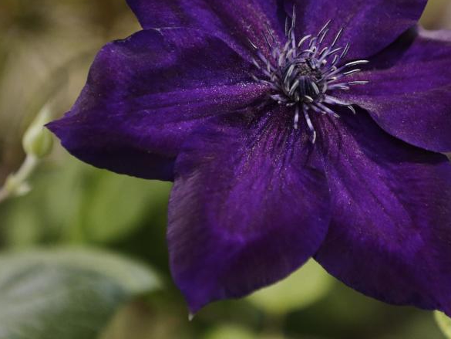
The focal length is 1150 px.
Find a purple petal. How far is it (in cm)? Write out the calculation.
Pixel: (153, 100)
Edges: (65, 146), (237, 55)
Size in pixels = √((237 - 65)² + (146 - 55)²) = 195 px
True size ≈ 4.2 cm
Distance = focal length × true size / size in pixels = 1150 × 4.2 / 195 = 24.8 cm
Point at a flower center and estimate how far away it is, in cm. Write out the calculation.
Pixel: (307, 72)
Edges: (251, 43), (355, 111)
Size in pixels = √((355 - 251)² + (111 - 43)²) = 124 px
True size ≈ 2.9 cm
Distance = focal length × true size / size in pixels = 1150 × 2.9 / 124 = 26.9 cm
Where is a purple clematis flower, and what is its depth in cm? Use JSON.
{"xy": [291, 85], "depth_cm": 26.7}
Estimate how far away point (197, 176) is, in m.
0.246
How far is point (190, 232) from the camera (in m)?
0.236
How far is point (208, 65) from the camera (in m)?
0.261
